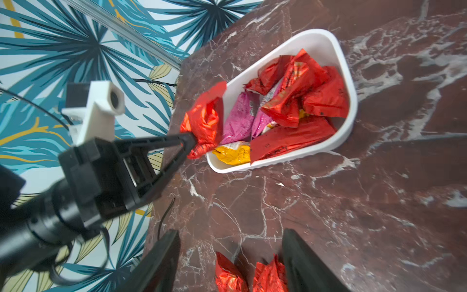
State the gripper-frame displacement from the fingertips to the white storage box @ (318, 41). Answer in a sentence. The move that takes the tool tip to the white storage box @ (318, 41), in its own frame, is 12.1 centimetres right, 10.4 centimetres up and 19.9 centimetres forward.
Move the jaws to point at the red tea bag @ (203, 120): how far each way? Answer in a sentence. You point straight at the red tea bag @ (203, 120) after moving 2.6 centimetres left and 3.7 centimetres up.
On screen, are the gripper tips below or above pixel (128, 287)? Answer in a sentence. The gripper tips appear above pixel (128, 287) in the image.
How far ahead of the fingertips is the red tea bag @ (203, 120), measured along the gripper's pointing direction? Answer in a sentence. In the gripper's forward direction, the gap from the tips to the red tea bag @ (203, 120) measures 8.7 centimetres.
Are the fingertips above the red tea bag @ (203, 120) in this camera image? No.
